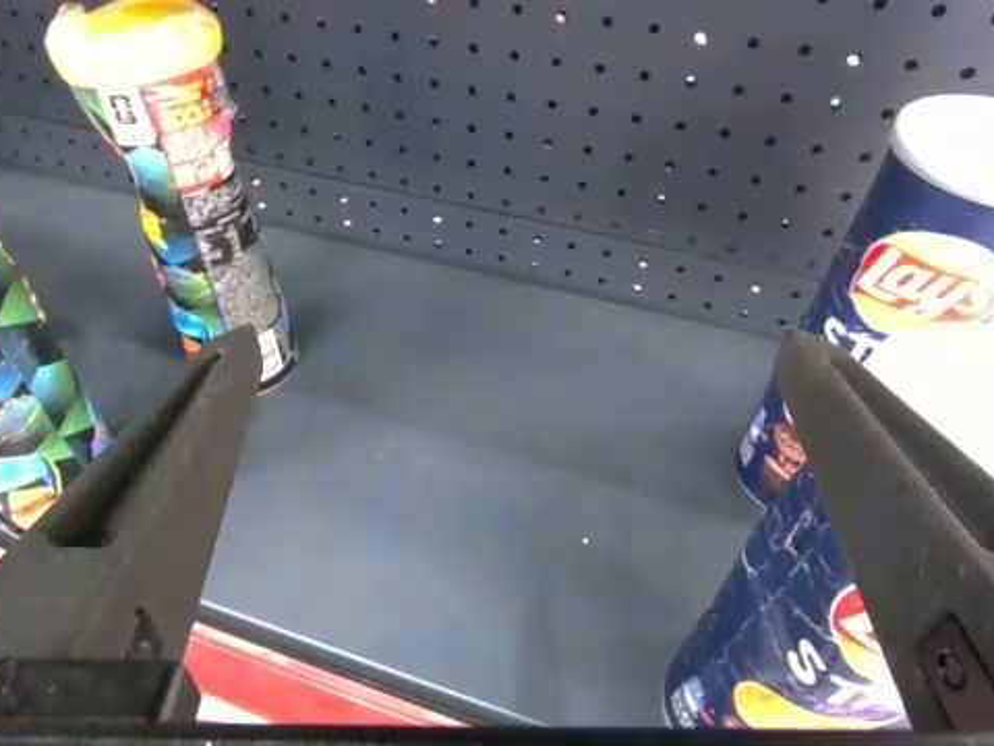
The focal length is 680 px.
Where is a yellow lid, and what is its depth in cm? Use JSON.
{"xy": [137, 42], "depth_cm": 25.3}
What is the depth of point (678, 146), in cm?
39.6
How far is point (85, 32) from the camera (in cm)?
25.4
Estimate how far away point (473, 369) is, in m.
0.43
